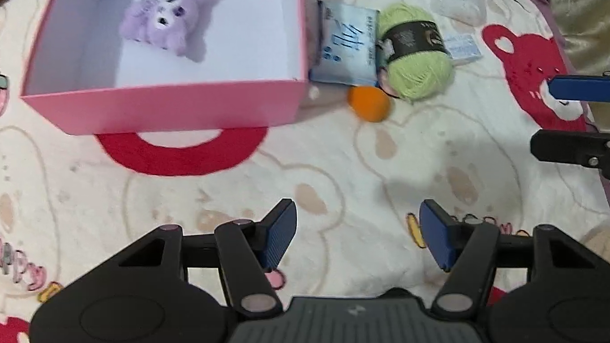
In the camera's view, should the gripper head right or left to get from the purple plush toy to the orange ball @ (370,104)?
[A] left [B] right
B
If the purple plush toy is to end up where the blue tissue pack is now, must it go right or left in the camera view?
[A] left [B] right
B
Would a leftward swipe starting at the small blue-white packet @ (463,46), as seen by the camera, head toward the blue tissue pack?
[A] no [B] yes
B
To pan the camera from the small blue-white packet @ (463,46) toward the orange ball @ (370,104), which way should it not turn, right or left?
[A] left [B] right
B
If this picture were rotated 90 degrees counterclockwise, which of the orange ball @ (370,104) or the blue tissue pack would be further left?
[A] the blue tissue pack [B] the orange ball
A
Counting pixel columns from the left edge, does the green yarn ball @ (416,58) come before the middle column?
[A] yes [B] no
B
